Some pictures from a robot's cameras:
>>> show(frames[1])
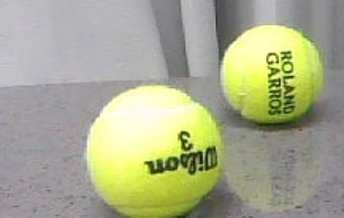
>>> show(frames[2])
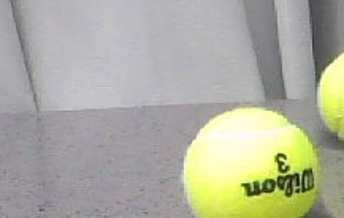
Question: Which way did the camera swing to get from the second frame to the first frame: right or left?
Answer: right

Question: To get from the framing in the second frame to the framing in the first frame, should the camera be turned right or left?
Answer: right

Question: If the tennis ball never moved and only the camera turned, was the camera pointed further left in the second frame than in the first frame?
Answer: yes

